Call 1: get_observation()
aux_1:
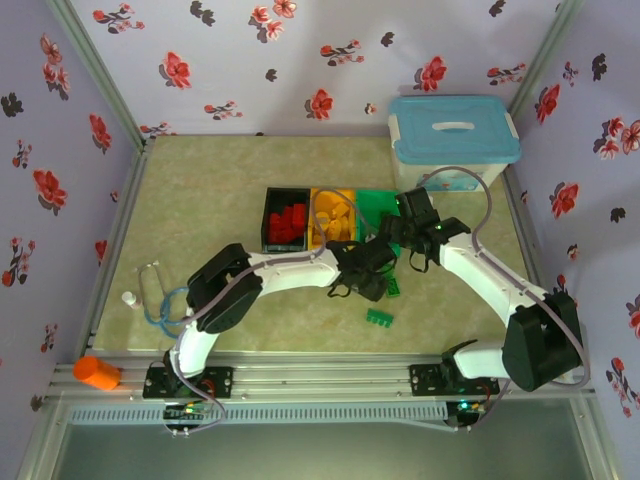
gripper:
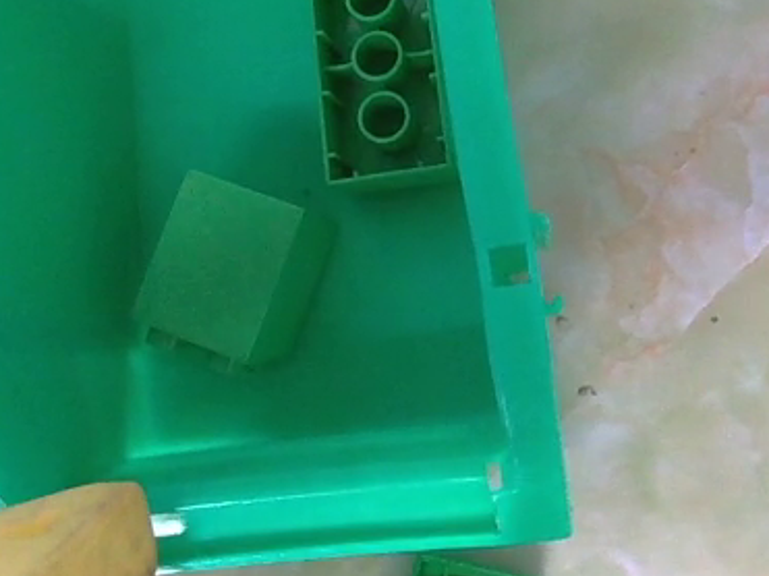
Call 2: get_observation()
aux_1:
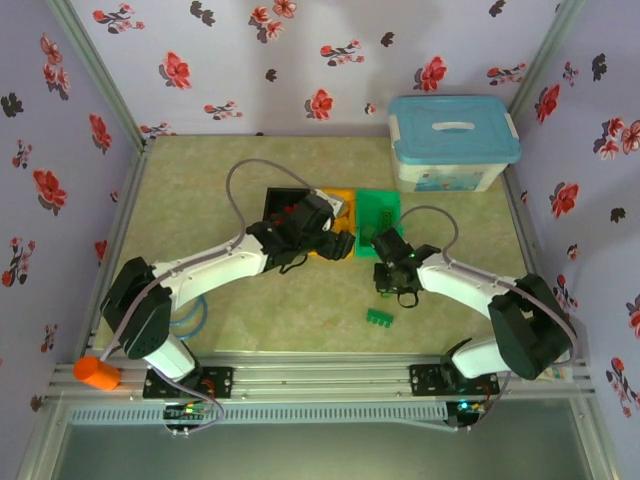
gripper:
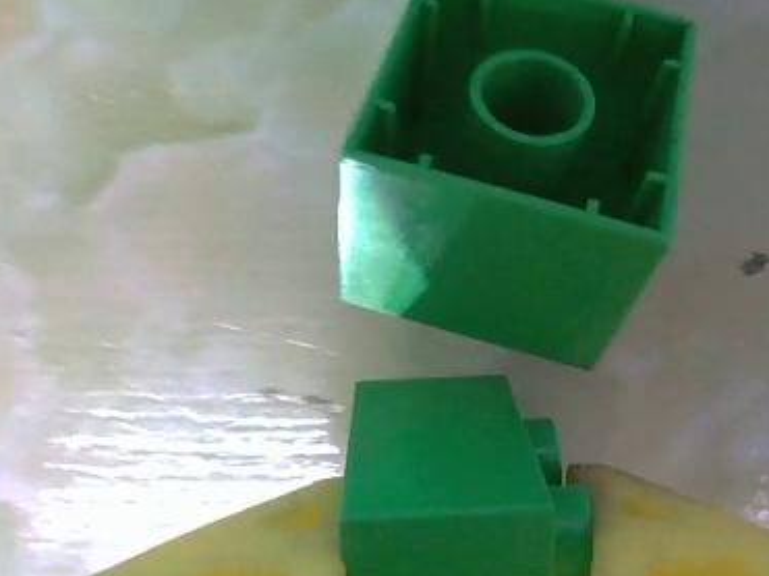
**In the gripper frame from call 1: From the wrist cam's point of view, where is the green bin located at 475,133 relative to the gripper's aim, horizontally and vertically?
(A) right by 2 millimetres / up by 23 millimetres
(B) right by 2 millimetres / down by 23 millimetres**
A

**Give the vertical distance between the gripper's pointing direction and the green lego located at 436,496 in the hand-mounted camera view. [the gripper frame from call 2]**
Up by 17 millimetres

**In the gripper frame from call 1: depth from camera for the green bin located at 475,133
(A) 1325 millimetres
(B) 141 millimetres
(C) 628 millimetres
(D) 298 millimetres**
B

